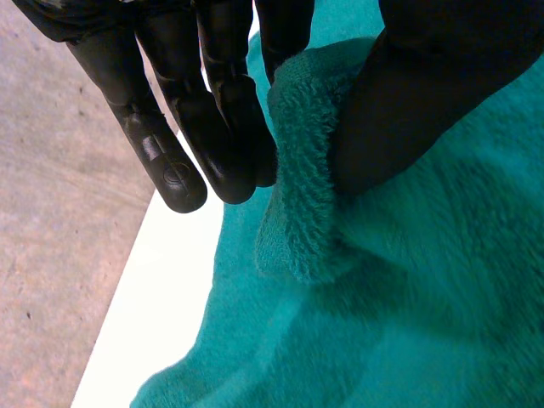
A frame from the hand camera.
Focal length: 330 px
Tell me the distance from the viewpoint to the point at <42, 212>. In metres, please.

The depth is 0.492 metres.

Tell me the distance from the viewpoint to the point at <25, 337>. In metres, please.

The depth is 0.468 metres.

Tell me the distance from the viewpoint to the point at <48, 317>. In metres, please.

The depth is 0.484 metres.

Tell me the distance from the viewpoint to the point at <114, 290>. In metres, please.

The depth is 0.539 metres.

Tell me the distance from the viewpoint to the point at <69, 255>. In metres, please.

The depth is 0.508 metres.

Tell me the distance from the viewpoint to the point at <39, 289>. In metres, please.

The depth is 0.482 metres.

